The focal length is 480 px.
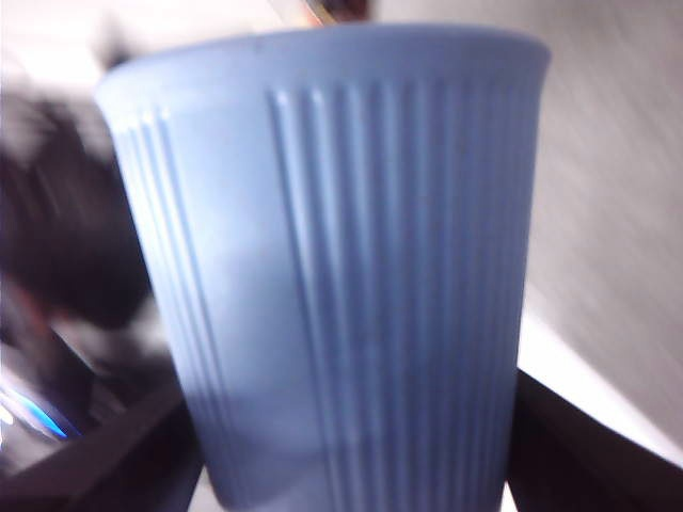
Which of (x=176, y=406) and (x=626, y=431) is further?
(x=626, y=431)

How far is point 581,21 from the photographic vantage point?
0.958 feet

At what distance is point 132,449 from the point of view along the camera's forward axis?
0.08 metres

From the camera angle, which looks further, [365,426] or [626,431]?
[626,431]

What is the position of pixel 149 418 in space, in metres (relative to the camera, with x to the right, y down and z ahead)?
(-0.038, 0.031, 0.091)

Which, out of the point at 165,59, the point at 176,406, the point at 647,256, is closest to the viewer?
the point at 165,59

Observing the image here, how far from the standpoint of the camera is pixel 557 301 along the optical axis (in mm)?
317

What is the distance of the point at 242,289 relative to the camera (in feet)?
0.23

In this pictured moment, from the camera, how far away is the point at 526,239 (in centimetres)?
8.2

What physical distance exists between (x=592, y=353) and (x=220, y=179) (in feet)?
0.93

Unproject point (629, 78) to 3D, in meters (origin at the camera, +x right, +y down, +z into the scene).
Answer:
(0.147, -0.093, 0.256)

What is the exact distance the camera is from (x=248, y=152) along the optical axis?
6.1 centimetres

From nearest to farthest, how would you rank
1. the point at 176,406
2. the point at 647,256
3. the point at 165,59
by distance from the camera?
the point at 165,59 → the point at 176,406 → the point at 647,256

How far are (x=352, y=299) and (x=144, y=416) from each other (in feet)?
0.17

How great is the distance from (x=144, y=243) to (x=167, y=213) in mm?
12

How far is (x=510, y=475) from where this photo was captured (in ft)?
0.35

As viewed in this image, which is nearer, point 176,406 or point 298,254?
point 298,254

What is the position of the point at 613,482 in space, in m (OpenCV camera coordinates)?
(0.039, 0.034, 0.071)

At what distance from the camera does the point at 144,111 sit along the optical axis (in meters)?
0.06

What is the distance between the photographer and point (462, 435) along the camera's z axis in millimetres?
81

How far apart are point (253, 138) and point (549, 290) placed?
0.31m

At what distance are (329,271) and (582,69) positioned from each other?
0.29m

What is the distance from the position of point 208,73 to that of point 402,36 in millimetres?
24
